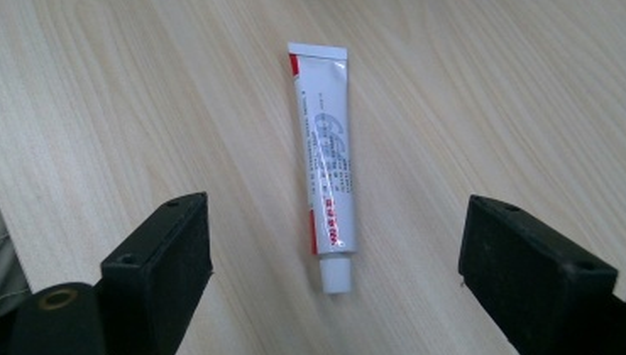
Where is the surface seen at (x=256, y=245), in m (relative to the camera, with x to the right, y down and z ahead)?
(-0.028, 0.034, 0.182)

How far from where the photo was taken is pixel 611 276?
66 millimetres

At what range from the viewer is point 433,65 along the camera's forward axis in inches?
9.19

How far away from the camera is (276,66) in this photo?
21.2 cm

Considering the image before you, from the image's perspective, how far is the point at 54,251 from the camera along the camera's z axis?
0.164m

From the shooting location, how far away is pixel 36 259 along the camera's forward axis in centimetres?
16.1

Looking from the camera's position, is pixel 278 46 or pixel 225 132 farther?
pixel 278 46

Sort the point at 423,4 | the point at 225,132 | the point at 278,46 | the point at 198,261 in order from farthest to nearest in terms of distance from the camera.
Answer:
the point at 423,4 → the point at 278,46 → the point at 225,132 → the point at 198,261

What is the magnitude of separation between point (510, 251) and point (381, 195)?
12.1 cm

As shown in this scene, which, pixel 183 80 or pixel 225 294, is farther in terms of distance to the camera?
pixel 183 80

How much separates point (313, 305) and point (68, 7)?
20.7cm

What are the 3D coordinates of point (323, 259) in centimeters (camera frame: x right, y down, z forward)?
(0.5, 3.8, 17.1)

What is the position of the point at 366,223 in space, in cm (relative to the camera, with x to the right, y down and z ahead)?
(2.8, 2.5, 19.6)

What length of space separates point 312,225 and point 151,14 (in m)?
0.150

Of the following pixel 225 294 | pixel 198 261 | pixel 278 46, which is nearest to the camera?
pixel 198 261

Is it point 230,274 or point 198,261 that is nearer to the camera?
point 198,261

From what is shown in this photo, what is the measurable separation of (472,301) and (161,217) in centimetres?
17.4

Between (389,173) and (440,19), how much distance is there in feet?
0.376

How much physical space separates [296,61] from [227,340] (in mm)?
147

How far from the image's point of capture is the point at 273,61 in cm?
21.2

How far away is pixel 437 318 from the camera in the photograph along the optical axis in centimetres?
18.9

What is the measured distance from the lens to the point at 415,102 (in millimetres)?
223

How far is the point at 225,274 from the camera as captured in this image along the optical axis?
6.90 inches
